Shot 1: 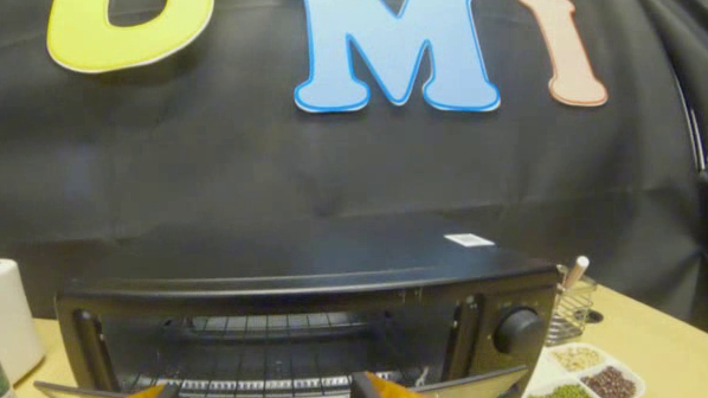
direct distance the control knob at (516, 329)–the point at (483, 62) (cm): 54.8
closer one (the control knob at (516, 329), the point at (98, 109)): control knob at (516, 329)
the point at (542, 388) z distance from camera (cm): 33.0
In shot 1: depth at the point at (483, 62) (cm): 61.5
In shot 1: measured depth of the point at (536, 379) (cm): 34.8
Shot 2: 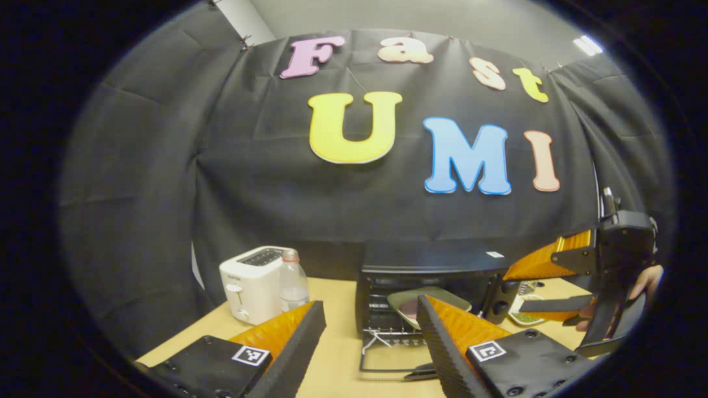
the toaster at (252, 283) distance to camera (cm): 36.5
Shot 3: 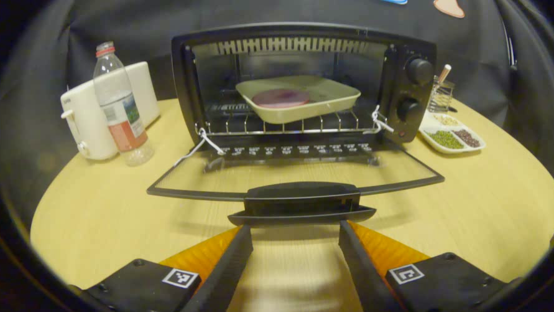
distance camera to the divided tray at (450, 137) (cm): 27.3
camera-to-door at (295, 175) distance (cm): 26.2
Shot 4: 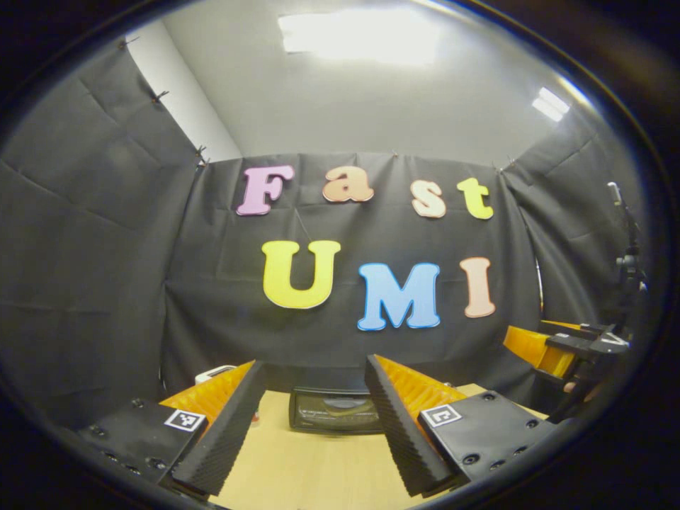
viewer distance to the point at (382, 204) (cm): 112.4
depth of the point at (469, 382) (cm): 77.6
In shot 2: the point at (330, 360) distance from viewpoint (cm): 28.5
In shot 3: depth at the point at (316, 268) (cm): 14.9
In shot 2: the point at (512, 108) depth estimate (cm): 67.0
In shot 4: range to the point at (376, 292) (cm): 94.9
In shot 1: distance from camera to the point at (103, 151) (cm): 47.1
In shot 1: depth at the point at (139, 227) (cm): 48.8
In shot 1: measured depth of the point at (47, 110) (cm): 43.9
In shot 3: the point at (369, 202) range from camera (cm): 21.1
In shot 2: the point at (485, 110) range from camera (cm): 68.3
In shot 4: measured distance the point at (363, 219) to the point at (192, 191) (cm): 103.7
